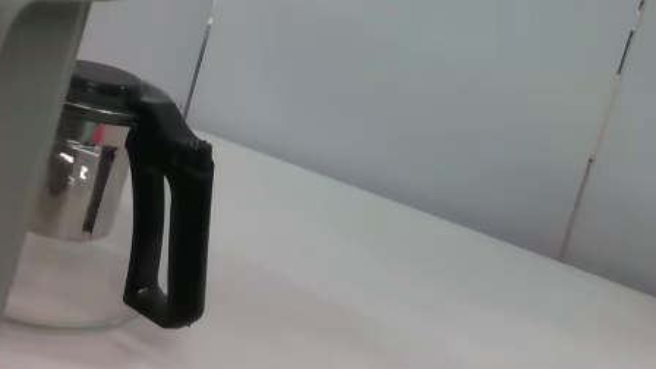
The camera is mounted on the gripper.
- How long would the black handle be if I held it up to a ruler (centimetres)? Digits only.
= 11.1
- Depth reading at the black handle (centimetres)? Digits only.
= 43.5
